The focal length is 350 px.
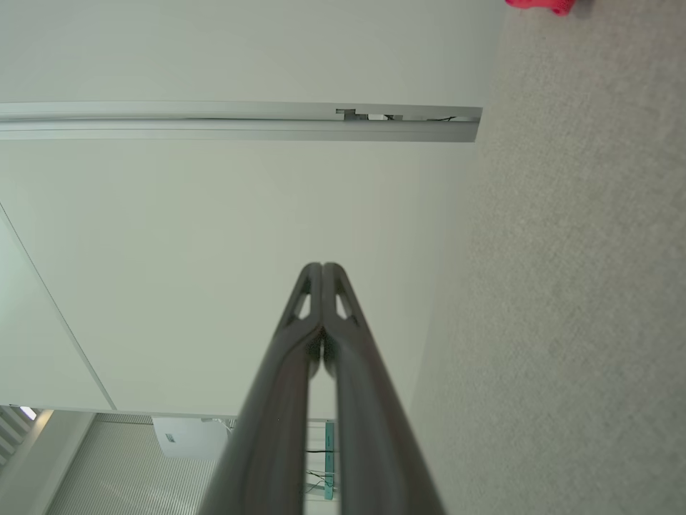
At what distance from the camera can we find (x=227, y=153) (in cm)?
67.0

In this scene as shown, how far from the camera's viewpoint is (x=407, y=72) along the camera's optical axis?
59.7 centimetres

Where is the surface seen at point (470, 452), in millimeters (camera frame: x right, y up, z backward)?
(118, -181, -327)

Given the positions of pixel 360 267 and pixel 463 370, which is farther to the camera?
pixel 360 267

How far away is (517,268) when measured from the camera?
255 mm

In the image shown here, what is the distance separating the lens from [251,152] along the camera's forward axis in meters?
0.671

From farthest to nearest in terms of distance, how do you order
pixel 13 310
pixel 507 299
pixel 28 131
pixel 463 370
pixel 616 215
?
pixel 13 310, pixel 28 131, pixel 463 370, pixel 507 299, pixel 616 215

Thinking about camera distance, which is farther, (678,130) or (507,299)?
(507,299)

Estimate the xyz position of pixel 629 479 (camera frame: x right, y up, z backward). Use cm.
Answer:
(13.1, -10.1, -15.8)

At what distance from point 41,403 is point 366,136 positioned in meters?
1.411

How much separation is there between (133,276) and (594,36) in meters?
0.948

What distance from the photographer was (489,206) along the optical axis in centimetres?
31.0

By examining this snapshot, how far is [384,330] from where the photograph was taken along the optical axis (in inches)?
38.02

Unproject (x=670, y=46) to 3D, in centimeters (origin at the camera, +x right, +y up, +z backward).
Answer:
(13.3, 8.5, -13.8)

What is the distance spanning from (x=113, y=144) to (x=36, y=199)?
249mm

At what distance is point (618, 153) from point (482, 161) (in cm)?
17.0

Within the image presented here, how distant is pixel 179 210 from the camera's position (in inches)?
29.21

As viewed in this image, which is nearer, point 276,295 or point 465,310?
point 465,310

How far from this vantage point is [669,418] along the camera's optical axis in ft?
0.460

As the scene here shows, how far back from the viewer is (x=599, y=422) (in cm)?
17.6

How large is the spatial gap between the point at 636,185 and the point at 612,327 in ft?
0.219

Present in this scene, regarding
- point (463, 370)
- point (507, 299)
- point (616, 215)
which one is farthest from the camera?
point (463, 370)

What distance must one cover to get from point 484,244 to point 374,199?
0.440 metres
